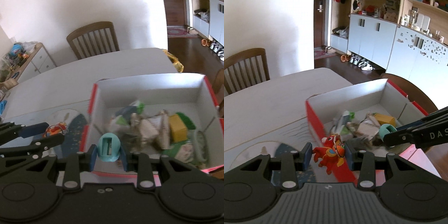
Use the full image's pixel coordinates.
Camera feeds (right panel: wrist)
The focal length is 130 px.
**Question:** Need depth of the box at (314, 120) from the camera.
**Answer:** The box at (314, 120) sits about 27.2 centimetres away.

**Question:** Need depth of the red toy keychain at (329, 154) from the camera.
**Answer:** The red toy keychain at (329, 154) sits about 13.0 centimetres away.

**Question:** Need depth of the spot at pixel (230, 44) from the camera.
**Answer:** The spot at pixel (230, 44) sits about 69.4 centimetres away.

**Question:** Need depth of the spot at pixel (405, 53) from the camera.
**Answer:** The spot at pixel (405, 53) sits about 144.6 centimetres away.

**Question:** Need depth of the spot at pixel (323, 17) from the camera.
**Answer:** The spot at pixel (323, 17) sits about 226.2 centimetres away.

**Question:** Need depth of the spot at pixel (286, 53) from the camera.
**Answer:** The spot at pixel (286, 53) sits about 103.4 centimetres away.

